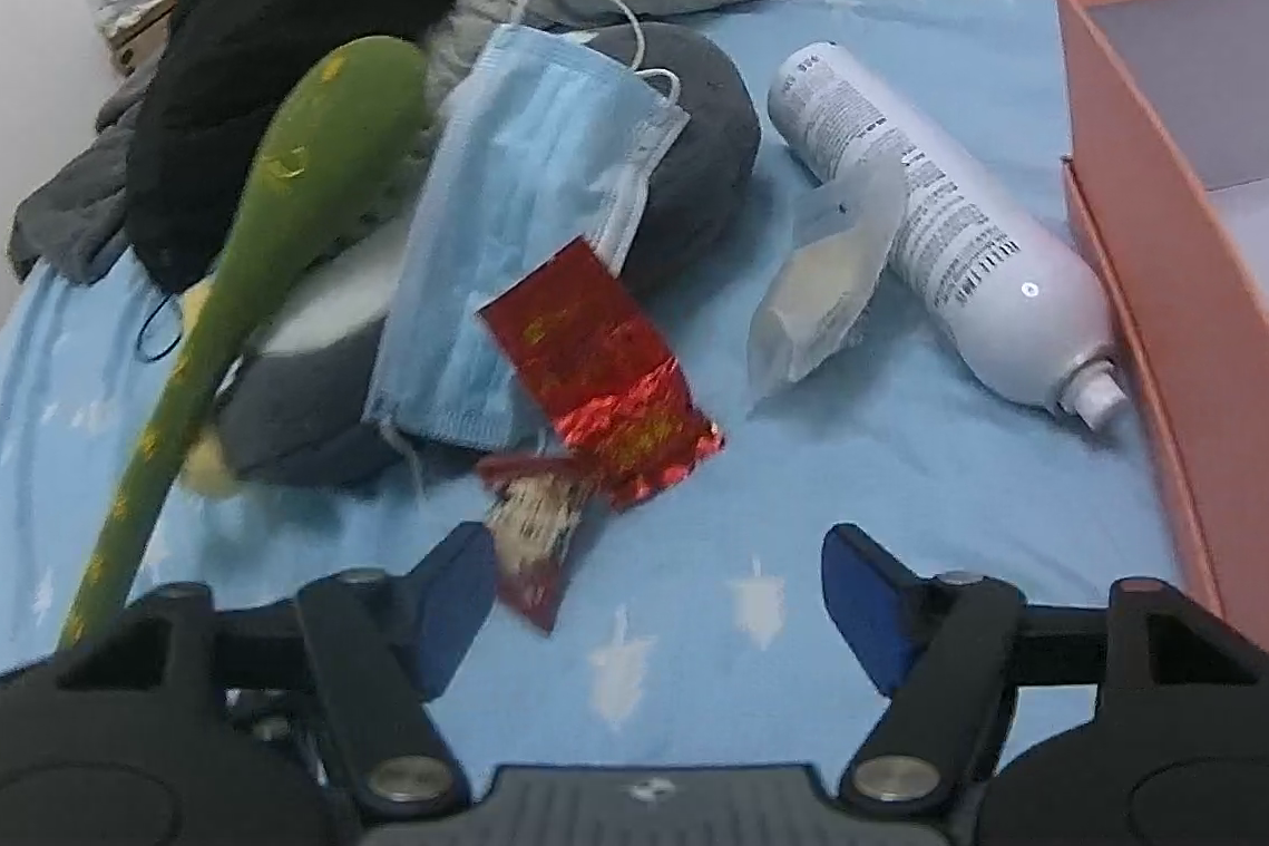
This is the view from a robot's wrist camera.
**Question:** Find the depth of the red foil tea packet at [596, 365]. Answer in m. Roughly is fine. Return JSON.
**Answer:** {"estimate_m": 0.32}

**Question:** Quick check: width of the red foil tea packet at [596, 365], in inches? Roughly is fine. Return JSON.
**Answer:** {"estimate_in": 2}

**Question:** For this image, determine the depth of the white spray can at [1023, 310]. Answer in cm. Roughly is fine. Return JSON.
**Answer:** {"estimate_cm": 27}

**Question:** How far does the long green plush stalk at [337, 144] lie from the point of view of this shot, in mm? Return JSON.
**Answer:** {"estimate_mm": 322}

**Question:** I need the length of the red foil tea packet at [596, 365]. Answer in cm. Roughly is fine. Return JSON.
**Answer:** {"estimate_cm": 10}

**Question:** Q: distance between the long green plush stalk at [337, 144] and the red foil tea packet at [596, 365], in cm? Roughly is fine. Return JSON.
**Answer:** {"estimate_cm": 14}

